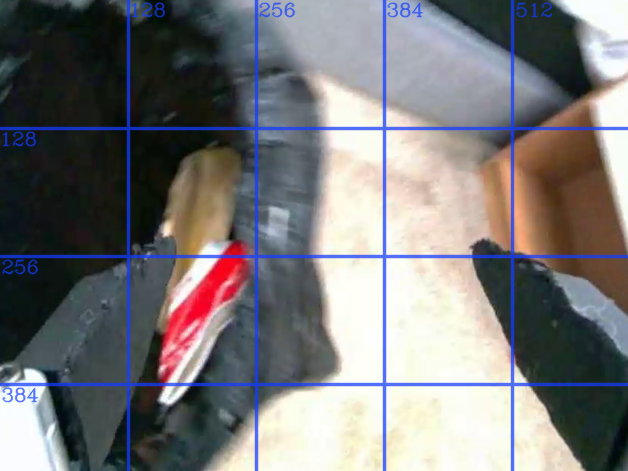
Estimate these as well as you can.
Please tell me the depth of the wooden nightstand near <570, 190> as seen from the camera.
Its depth is about 1.099 meters.
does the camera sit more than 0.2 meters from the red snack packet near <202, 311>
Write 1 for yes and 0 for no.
1
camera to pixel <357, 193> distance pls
Pixel <357, 193> sits about 0.745 meters away.
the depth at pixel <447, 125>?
The depth is 0.956 meters.
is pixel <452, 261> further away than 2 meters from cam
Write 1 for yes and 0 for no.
0
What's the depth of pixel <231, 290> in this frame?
Around 0.335 meters.
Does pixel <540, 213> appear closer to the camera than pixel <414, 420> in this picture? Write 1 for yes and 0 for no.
0
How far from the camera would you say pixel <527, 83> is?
Around 0.869 meters.
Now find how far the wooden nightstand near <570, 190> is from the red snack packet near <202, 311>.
My estimate is 1.150 meters.
